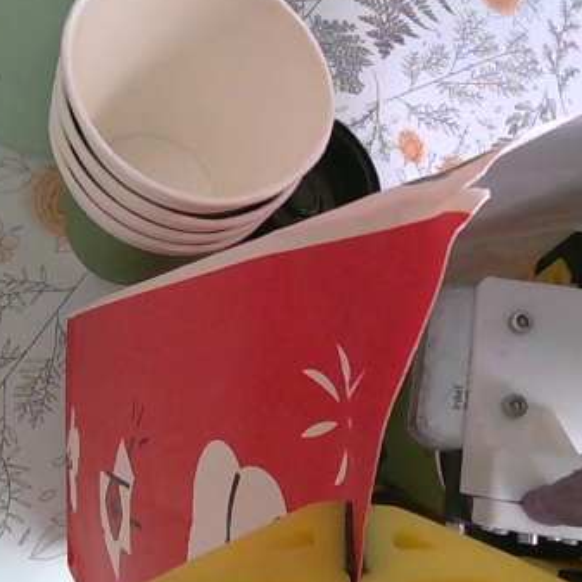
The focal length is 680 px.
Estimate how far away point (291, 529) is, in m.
0.083
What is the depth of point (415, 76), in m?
0.463
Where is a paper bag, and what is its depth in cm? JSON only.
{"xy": [234, 382], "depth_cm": 12.8}
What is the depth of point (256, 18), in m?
0.240
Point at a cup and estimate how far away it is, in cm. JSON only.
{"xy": [199, 80], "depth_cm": 27.2}
